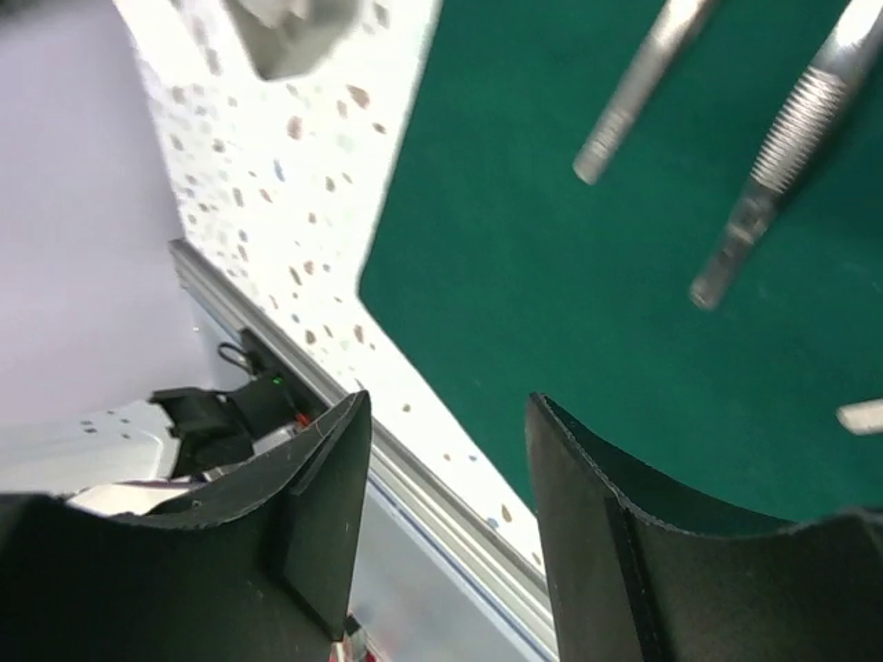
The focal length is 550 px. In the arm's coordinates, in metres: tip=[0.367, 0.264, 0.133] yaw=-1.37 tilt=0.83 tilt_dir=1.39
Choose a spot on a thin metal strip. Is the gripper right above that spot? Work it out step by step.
Thin metal strip: at (498, 568)
Where the gripper would land: (661, 266)
Error right in the picture ≈ -0.078 m
Error up in the picture ≈ -0.306 m
Picture right, in the arm's axes = (cos(yaw), sin(yaw)) = (cos(-1.37), sin(-1.37)) = (0.199, -0.980)
Picture up, in the arm's axes = (-sin(yaw), cos(yaw)) = (0.980, 0.199)
Move = error right × picture right + error up × picture up = -0.078 × (0.199, -0.980) + (-0.306) × (0.980, 0.199) = (-0.315, 0.016) m
Target = tip + move = (0.367, 0.264) + (-0.315, 0.016) = (0.052, 0.280) m
Distance to move = √((-0.315)² + 0.016²) = 0.315 m
Lined up (within 0.02 m)? 0.315 ≥ 0.02, so no
